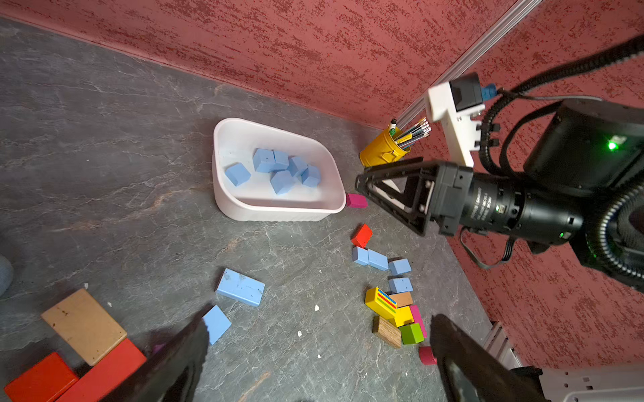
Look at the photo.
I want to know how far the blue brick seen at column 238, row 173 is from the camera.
38.7 cm
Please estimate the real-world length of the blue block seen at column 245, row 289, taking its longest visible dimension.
5.9 cm
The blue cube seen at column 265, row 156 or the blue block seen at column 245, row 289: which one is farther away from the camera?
the blue cube
